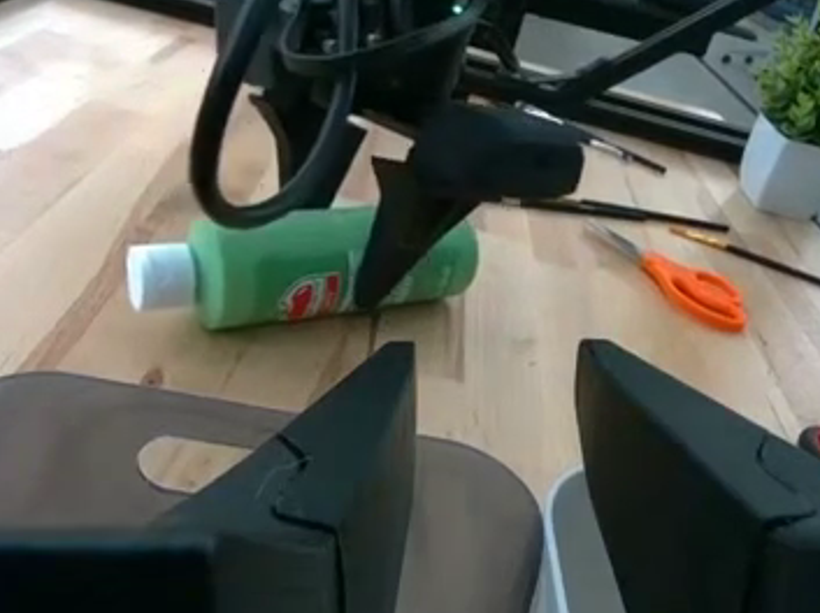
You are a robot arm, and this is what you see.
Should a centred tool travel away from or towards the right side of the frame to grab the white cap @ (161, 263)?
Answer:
away from
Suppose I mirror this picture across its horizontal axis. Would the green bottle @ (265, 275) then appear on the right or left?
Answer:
left
